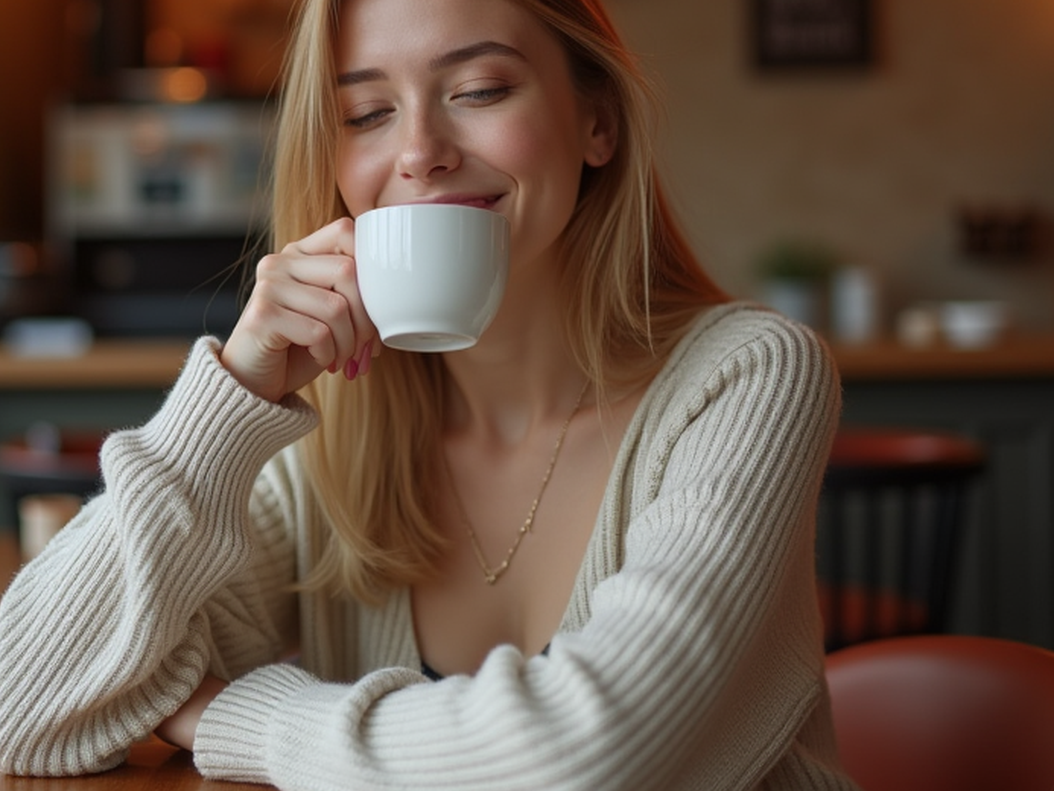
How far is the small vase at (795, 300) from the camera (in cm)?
572.7
